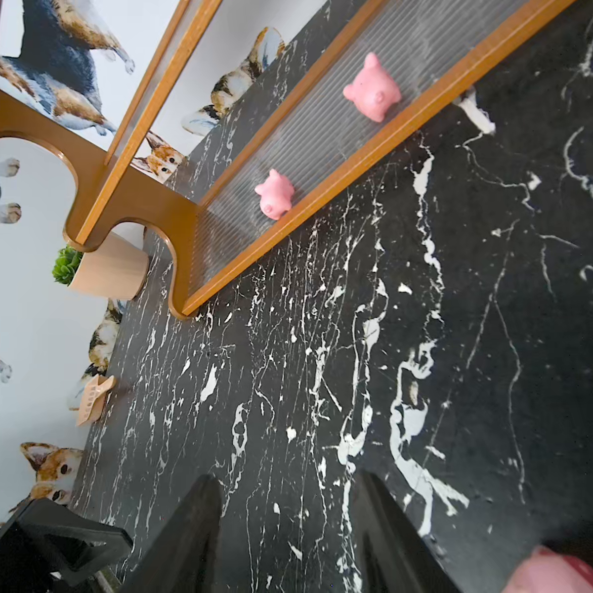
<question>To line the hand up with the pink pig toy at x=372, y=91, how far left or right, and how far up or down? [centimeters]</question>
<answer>Right 6.0cm and up 10.7cm</answer>
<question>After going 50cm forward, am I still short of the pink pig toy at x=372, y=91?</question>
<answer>No</answer>
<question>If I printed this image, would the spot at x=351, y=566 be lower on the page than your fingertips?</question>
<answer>Yes</answer>
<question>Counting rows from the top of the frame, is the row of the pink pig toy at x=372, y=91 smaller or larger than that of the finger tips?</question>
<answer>Smaller</answer>
